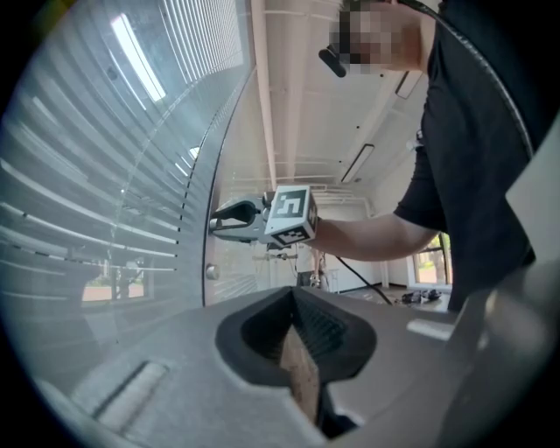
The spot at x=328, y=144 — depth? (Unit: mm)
2550 mm.

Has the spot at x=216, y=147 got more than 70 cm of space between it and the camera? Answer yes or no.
No.

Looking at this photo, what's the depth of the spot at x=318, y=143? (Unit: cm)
252.1 cm.

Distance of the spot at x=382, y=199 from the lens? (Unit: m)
3.227 m.

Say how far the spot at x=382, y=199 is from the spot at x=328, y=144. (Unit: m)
2.209 m.

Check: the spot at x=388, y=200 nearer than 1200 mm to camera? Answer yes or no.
No.

